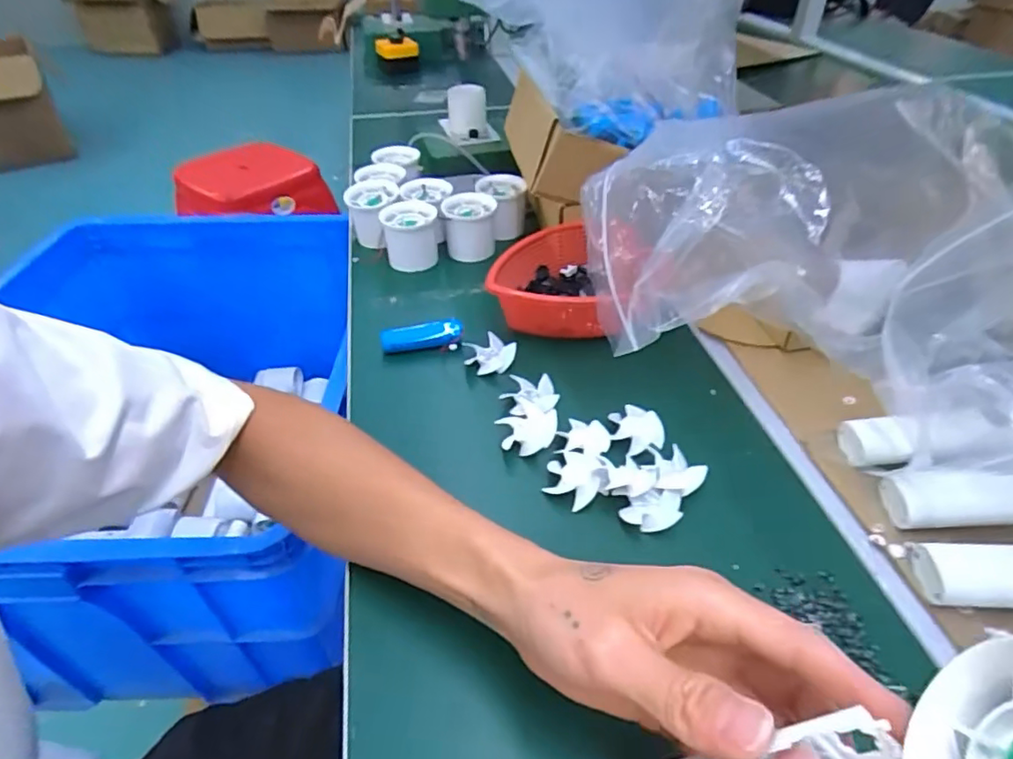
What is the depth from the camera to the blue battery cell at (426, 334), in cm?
50.8
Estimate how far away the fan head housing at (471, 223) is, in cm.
62.4
